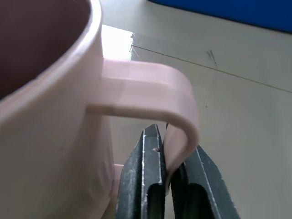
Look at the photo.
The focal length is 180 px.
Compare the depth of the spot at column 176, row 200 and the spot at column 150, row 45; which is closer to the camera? the spot at column 176, row 200
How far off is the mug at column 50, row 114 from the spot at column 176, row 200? 5.3cm
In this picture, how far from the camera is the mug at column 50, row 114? 4.4cm
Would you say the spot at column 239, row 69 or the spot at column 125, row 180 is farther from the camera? the spot at column 239, row 69
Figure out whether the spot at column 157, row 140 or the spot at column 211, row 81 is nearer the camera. the spot at column 157, row 140
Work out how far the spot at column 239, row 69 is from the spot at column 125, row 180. 16.8cm
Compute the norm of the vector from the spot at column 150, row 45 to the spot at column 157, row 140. 14.0cm
